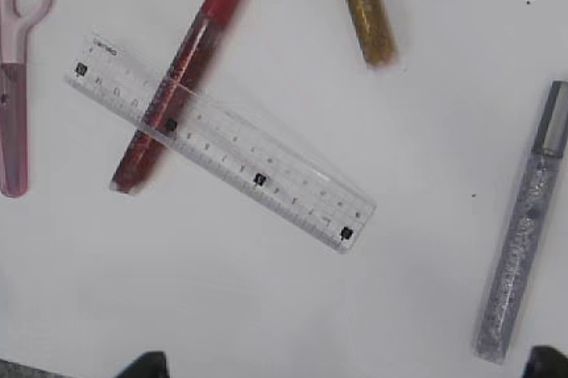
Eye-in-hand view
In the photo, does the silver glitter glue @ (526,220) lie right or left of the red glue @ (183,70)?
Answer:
right
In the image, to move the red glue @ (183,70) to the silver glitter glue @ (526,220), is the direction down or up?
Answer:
down
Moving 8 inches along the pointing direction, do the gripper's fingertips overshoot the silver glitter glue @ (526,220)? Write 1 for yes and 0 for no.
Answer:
1
